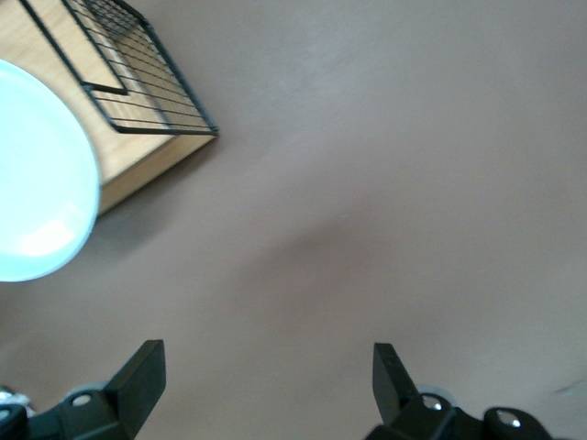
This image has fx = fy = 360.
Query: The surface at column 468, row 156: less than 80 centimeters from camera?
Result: Yes
